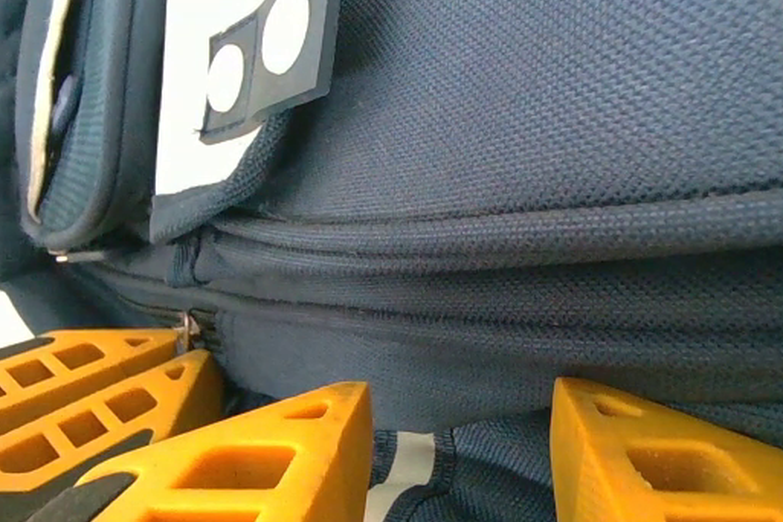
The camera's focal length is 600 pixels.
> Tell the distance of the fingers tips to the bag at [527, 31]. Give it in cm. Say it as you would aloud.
Six centimetres
